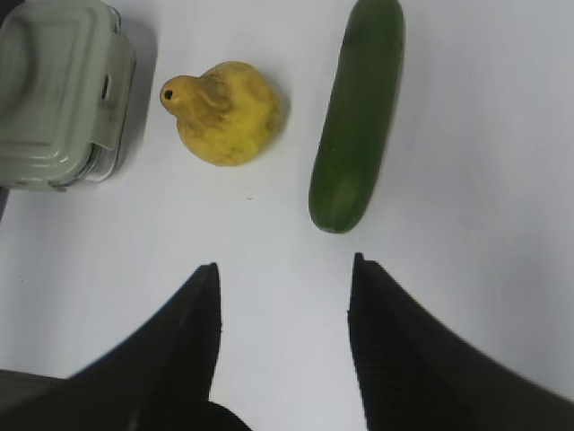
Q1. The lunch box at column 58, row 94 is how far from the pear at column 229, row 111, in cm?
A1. 13.1 cm

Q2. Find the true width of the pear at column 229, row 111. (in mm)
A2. 72 mm

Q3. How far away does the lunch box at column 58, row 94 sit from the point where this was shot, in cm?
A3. 31.5 cm

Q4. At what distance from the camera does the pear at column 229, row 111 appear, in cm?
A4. 28.1 cm

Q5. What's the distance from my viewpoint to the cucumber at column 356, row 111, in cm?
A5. 28.6 cm

